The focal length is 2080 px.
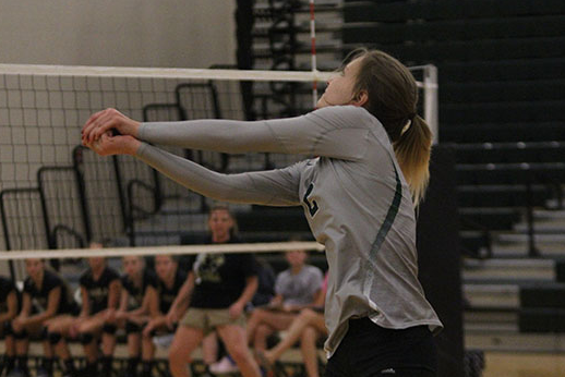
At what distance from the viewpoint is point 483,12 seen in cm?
2233

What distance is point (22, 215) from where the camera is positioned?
20093mm

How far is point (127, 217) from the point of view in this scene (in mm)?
21921

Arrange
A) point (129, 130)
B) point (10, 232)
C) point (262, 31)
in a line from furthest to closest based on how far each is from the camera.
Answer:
point (262, 31)
point (10, 232)
point (129, 130)

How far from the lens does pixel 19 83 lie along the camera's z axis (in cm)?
1836

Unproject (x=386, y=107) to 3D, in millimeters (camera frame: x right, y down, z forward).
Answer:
(281, -219, 5614)

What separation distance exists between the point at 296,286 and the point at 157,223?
514cm

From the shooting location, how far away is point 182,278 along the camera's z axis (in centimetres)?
1742

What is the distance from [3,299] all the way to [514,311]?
4575 mm

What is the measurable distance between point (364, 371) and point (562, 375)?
39.3 ft

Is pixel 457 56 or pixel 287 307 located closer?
pixel 287 307

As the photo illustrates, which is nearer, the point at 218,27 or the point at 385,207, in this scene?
the point at 385,207

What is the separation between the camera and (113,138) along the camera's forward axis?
513 cm

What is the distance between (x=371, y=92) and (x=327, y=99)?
0.48 ft

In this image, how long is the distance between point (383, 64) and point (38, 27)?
49.2 feet

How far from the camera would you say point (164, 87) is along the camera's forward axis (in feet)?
76.3

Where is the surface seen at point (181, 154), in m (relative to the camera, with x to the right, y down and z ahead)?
(-1.05, -0.36, 21.69)

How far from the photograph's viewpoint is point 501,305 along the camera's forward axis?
62.1ft

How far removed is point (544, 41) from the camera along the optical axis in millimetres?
22112

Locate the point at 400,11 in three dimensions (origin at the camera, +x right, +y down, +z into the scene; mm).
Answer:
(1296, -1941, 22832)

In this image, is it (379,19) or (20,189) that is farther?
(379,19)

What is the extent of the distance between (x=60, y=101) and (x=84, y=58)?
1.34 m

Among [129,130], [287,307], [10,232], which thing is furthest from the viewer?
[10,232]
